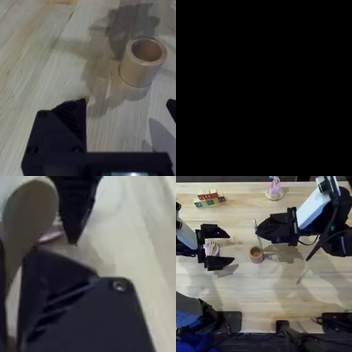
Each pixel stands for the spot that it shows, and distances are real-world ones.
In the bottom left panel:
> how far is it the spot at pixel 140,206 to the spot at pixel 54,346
Best guess: 41.4 centimeters.
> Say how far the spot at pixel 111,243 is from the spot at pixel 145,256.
It comes to 3.7 centimeters.
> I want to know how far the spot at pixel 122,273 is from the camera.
Approximately 43.6 centimeters.
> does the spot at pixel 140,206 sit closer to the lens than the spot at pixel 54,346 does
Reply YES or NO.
NO.
